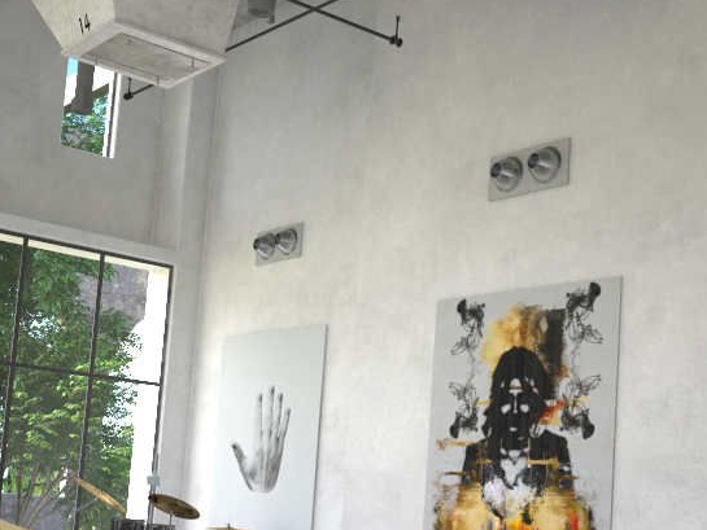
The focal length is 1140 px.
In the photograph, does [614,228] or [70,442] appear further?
[70,442]

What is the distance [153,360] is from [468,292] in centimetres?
2591

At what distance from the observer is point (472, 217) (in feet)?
39.1

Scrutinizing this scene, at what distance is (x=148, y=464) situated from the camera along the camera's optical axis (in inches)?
1394

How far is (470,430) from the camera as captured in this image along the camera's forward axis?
11328mm

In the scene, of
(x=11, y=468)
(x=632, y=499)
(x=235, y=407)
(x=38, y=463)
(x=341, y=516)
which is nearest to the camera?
(x=632, y=499)

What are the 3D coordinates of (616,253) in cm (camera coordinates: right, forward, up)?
(236, 1039, 9)

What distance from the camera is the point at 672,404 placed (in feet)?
31.5

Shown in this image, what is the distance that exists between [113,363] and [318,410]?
77.3 ft

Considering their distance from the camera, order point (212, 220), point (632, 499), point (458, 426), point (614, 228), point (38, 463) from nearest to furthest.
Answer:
point (632, 499)
point (614, 228)
point (458, 426)
point (212, 220)
point (38, 463)

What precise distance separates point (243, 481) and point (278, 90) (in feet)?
17.8

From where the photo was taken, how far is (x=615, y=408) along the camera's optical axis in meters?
10.0

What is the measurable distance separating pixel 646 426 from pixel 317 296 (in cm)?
568

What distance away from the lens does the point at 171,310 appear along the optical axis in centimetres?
1642

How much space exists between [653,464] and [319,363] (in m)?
5.42

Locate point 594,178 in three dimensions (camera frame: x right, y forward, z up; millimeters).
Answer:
(2230, 10766, 792)

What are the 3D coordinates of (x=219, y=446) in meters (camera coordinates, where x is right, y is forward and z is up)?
(-1.85, 15.56, -2.51)

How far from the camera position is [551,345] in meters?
10.7

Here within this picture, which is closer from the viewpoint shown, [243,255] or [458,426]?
[458,426]

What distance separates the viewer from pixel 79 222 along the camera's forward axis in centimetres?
1652

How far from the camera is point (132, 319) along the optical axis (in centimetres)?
3922

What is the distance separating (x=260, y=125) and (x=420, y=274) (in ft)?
16.0

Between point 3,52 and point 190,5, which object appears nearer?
point 190,5
